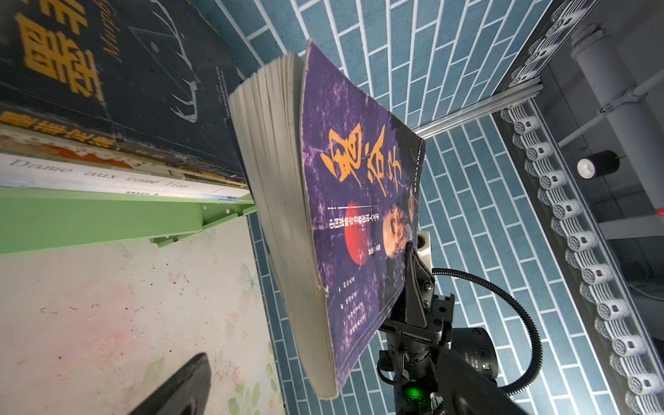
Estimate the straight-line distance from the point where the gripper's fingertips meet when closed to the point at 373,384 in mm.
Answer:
754

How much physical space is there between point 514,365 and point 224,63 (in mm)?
867

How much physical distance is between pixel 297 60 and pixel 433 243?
0.705 m

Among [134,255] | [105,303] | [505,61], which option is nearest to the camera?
[105,303]

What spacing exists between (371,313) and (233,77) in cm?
26.7

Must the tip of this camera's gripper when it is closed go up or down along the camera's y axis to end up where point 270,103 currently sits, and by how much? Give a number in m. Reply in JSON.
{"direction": "up", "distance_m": 0.093}

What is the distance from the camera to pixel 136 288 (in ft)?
1.377

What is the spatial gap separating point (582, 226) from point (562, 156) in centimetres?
17.9

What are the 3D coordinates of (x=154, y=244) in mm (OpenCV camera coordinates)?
(-347, 42, 474)

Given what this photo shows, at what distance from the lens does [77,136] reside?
10.8 cm

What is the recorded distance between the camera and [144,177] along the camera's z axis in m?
0.156

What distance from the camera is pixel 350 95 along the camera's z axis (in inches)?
4.96

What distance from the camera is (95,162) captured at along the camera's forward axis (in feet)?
0.406

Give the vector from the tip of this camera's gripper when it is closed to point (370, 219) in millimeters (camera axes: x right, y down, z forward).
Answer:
(30, -52, 59)

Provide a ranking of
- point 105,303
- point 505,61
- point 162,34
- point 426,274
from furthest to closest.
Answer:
1. point 505,61
2. point 105,303
3. point 426,274
4. point 162,34

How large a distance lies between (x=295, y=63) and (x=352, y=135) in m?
0.053

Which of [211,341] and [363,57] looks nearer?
[363,57]

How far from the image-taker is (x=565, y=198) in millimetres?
609

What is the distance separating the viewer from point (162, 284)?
0.468m

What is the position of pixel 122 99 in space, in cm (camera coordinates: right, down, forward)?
(-11.1, -6.3, 12.8)

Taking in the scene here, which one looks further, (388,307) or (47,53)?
(388,307)

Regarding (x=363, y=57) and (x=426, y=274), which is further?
(x=363, y=57)

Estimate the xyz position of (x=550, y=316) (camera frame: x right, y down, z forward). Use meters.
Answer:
(0.580, 0.223, 0.593)

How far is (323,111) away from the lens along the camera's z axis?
0.101m

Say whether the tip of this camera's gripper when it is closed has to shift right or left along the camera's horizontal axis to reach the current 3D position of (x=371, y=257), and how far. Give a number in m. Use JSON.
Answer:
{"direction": "right", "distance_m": 0.030}

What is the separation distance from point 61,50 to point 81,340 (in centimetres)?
39.7

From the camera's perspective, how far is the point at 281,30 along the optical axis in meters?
0.341
